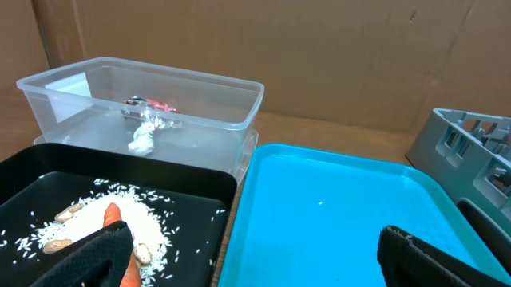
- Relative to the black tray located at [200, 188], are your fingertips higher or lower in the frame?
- In the frame, the fingertips appear lower than the black tray located at [200, 188].
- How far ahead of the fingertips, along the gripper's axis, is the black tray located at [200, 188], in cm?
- I'd say 20.8 centimetres.
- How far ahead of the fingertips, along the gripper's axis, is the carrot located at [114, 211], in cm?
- I'd say 14.1 centimetres.
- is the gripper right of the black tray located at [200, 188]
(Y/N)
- Y
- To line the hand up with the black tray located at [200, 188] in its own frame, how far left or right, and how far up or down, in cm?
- You'd move 7.4 centimetres left and 12.8 centimetres down.
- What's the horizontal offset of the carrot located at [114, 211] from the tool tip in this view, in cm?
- I'd say 14.9 centimetres left.
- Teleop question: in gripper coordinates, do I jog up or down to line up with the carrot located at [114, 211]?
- The gripper should go down.
